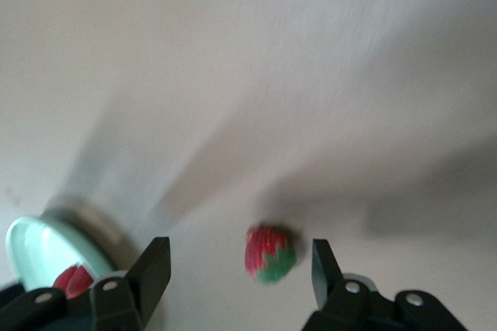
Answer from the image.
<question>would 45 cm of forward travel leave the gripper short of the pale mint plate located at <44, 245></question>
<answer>no</answer>
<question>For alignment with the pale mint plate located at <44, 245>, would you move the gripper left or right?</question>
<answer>left</answer>
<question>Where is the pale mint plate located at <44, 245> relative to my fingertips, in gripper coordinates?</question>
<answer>left by 24.7 cm / down by 9.4 cm / forward by 20.0 cm</answer>
